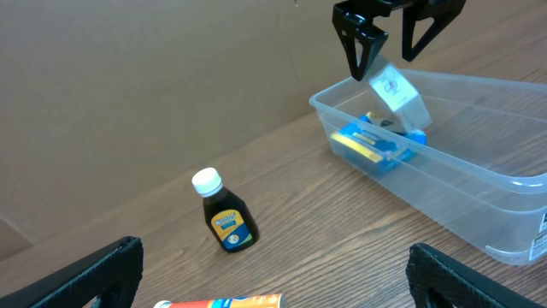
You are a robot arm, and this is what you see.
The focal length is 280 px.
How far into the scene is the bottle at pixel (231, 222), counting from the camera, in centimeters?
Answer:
32.6 centimeters
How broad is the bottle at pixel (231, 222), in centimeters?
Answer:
4.8 centimeters
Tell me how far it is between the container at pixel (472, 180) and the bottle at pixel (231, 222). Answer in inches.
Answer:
9.5 inches
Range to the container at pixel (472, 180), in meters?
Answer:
0.206 meters
